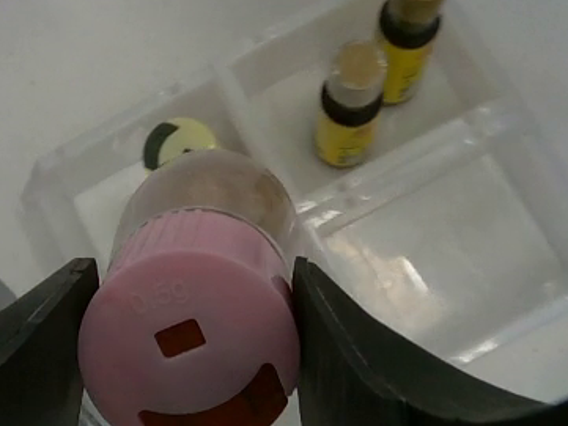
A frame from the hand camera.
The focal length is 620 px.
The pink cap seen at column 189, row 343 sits 12.1 cm from the camera.
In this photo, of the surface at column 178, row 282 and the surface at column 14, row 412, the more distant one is the surface at column 178, row 282.
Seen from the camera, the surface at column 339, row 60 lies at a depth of 31.6 cm.
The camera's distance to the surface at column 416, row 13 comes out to 33.4 cm.
